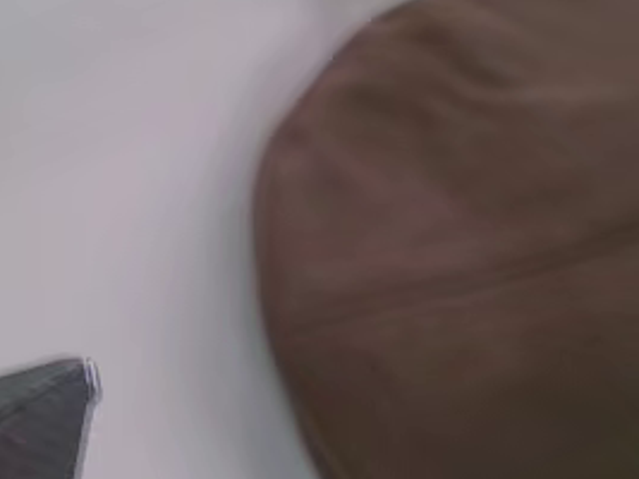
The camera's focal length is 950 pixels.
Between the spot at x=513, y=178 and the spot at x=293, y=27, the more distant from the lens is the spot at x=293, y=27.
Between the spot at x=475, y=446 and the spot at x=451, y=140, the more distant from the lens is the spot at x=451, y=140.
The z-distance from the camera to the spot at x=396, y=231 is 23.9 cm.
